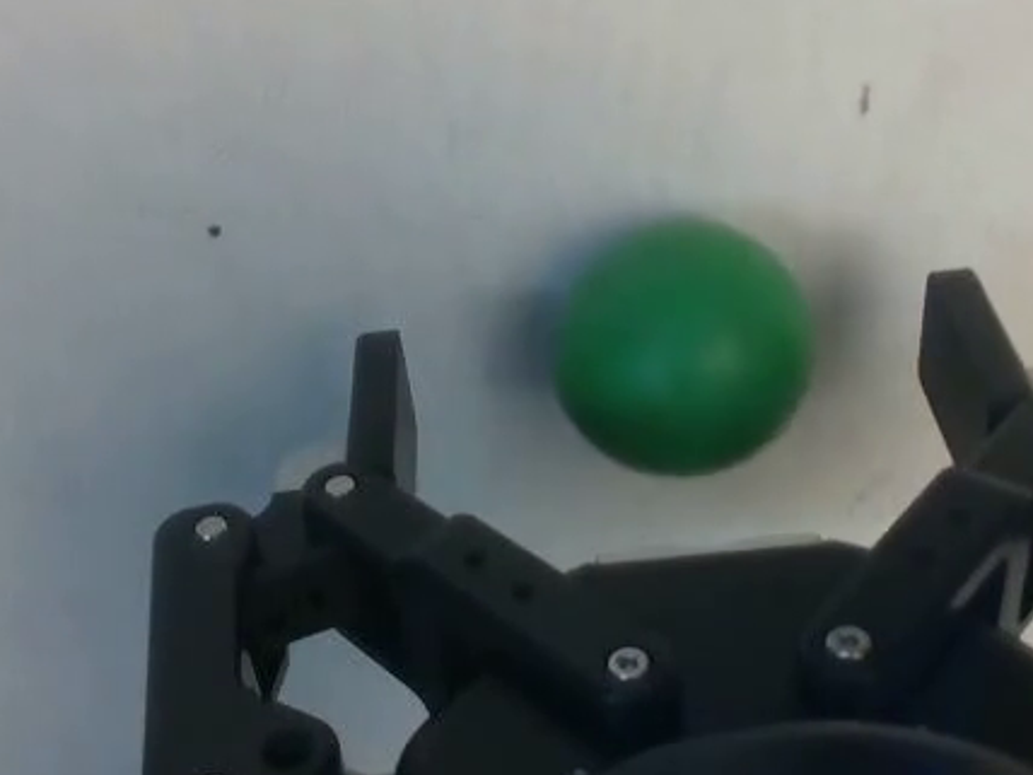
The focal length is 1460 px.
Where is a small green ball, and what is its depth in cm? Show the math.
Location: (681, 344)
Edges: (576, 427), (780, 261)
Apparent size = √((780 − 576)² + (427 − 261)²) = 263 px
Actual size ≈ 4.3 cm
Depth = focal length × actual size / apparent size = 1460 × 4.3 / 263 = 23.9 cm
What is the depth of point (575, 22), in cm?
23.9
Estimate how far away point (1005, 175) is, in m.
0.255
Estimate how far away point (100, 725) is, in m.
0.345
